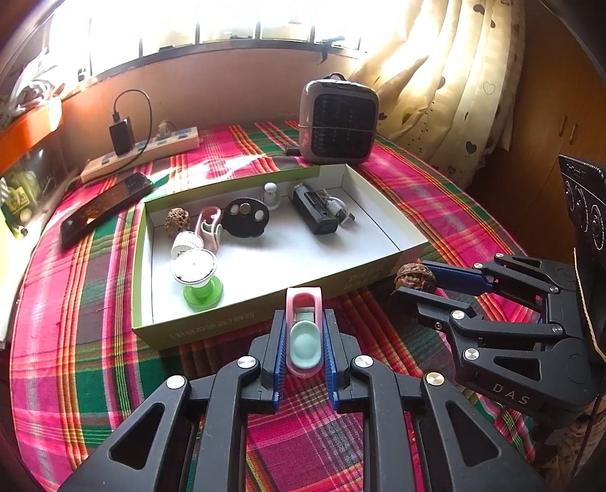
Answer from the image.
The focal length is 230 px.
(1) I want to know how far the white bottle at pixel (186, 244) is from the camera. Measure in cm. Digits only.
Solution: 17.2
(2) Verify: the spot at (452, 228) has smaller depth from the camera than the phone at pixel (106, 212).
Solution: No.
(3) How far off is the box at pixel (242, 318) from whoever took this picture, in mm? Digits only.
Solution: 147
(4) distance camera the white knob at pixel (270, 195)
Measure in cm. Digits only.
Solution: 23.7
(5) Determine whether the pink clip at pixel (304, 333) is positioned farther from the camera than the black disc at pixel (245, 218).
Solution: No.
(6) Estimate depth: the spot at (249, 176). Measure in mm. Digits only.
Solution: 233
